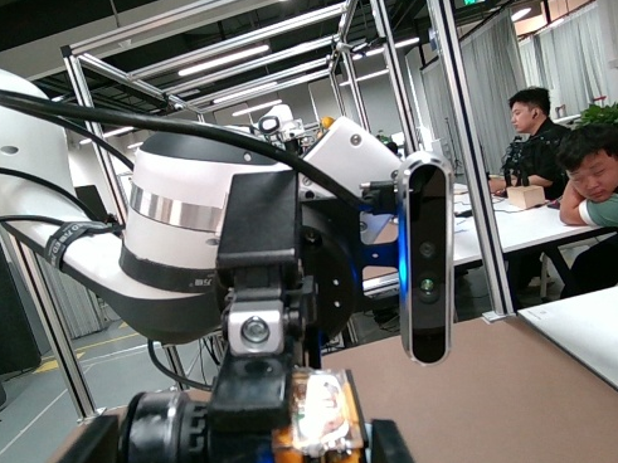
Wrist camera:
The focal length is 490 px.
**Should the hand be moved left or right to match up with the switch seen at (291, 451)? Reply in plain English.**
Looks like right.

